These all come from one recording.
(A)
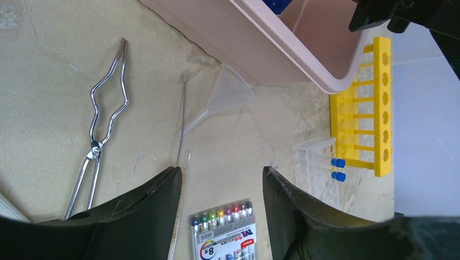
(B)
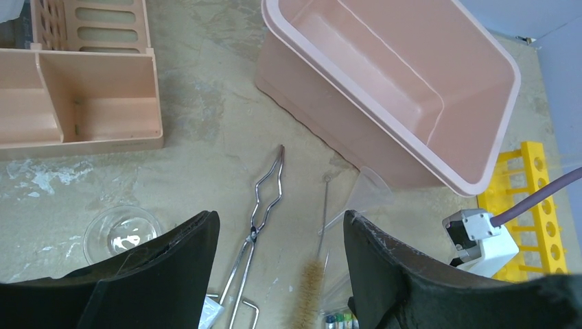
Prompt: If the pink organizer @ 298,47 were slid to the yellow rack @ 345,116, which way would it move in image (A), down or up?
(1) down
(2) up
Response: (1)

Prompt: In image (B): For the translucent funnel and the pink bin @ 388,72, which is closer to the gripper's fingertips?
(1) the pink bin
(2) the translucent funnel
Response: (2)

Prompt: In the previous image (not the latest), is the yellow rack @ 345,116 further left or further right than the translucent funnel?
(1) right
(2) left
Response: (1)

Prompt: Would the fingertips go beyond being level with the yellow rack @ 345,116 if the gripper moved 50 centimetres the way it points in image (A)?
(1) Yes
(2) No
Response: (1)

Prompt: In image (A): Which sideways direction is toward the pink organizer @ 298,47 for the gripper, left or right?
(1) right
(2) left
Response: (1)

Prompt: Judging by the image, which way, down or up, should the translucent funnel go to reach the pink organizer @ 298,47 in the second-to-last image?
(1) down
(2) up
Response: (2)

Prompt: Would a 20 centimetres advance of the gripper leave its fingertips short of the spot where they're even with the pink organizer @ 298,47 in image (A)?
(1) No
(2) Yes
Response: (1)

